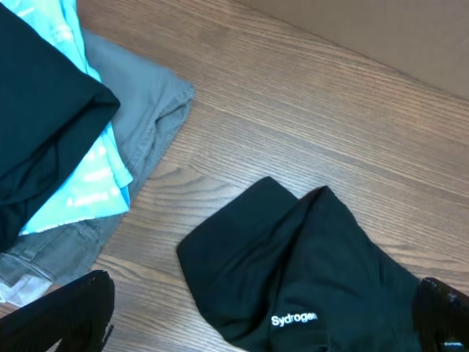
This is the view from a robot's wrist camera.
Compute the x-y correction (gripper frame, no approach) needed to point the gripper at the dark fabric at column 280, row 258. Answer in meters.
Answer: 0.018 meters to the right and 0.187 meters down.
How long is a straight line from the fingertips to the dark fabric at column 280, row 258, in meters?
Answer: Approximately 0.300 meters.
